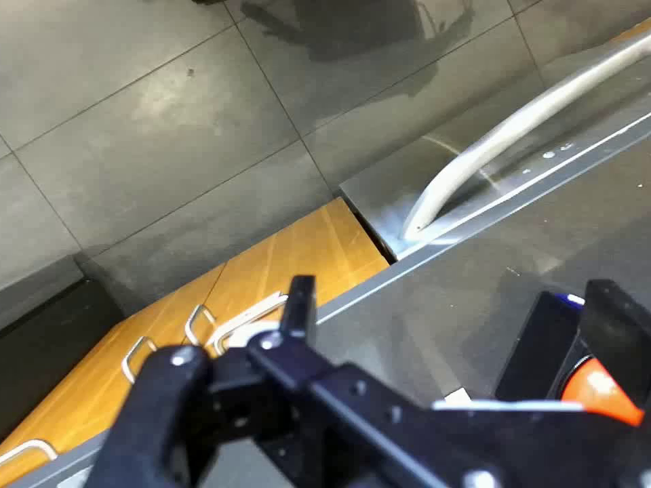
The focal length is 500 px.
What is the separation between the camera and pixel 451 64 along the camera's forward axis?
44.82 inches

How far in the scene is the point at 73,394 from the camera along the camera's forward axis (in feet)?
2.627

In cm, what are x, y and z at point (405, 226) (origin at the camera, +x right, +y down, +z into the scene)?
(8.0, -1.7, 49.4)

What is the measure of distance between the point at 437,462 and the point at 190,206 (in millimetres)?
1185

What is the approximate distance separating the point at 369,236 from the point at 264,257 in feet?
1.072

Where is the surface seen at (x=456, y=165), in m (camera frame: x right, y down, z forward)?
(0.130, -0.079, 0.488)

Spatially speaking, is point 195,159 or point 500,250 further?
point 195,159

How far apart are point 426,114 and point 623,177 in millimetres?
794

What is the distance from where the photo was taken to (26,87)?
1.128 meters

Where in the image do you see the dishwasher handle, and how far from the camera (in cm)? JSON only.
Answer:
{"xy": [501, 139], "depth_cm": 47.9}

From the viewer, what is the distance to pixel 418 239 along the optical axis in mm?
465

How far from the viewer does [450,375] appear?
0.437m

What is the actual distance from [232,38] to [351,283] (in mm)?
794

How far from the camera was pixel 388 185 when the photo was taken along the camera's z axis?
792 millimetres

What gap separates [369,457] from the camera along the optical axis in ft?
0.264

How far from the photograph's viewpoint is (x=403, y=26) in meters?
1.119

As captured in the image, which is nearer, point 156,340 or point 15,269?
point 156,340

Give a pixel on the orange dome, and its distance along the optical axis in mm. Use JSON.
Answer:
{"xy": [593, 390], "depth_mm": 344}

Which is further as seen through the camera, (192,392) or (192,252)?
(192,252)
